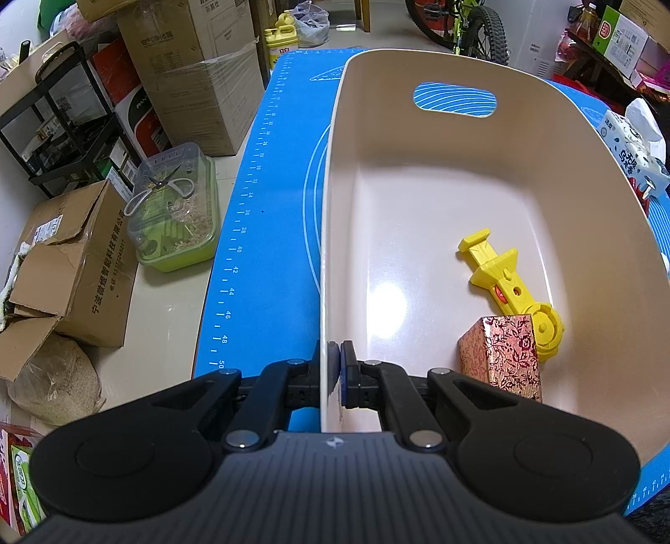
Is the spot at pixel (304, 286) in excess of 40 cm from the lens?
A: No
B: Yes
A
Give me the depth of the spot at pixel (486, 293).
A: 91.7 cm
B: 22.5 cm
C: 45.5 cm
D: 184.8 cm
B
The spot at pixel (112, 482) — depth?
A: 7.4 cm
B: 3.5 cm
B
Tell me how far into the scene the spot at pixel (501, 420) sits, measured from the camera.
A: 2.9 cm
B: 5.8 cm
B
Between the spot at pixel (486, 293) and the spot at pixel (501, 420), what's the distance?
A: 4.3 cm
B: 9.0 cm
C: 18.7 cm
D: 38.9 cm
C
